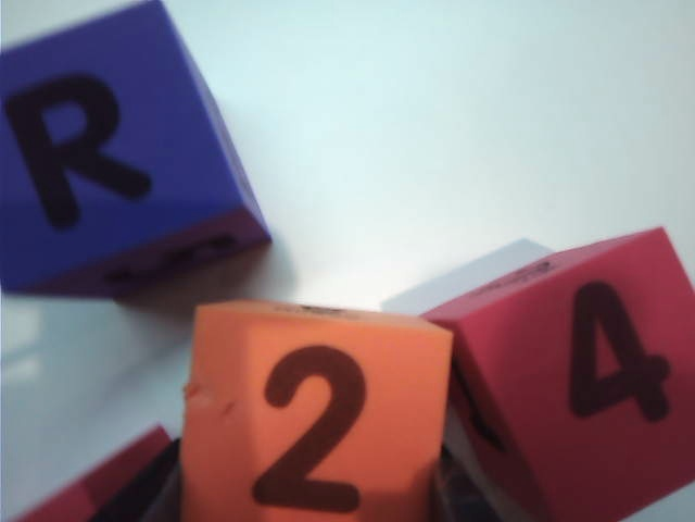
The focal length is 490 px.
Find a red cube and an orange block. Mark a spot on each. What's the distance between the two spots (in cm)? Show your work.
Red cube: at (576, 345), depth ≈ 10.2 cm
Orange block: at (315, 405), depth ≈ 9.1 cm
Difference in the image plane ≈ 5.4 cm
Depth difference = 10.2 − 9.1 = 1.1 cm
Distance = √(difference in the image plane² + depth difference²) = √(5.4² + 1.1²) = 5.5 cm
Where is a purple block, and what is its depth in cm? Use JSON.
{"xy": [126, 189], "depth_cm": 9.8}
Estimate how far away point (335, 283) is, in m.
0.150
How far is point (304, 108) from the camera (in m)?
0.154
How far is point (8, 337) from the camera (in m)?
0.142
